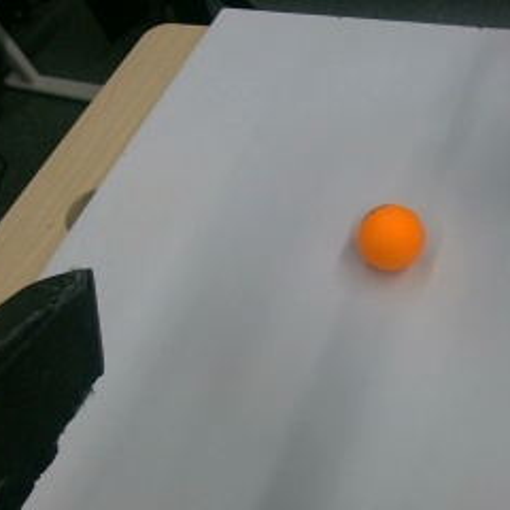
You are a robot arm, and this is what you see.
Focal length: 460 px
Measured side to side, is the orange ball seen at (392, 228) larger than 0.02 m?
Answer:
yep
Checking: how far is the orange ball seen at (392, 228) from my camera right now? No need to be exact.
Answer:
The depth is 0.27 m.
